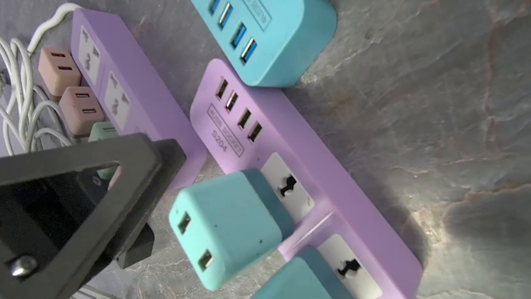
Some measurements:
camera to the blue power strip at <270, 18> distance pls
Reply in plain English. The scene depth at the blue power strip at <270, 18> is 11.5 cm.
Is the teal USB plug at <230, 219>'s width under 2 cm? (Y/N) N
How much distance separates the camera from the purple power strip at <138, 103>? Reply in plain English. Looking through the camera, the purple power strip at <138, 103> is about 19.3 cm away.
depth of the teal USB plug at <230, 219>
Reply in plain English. The distance from the camera to the teal USB plug at <230, 219> is 10.8 cm.
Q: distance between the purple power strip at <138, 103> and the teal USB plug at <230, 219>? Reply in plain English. Going straight from the purple power strip at <138, 103> to the teal USB plug at <230, 219> covers 14.3 cm.
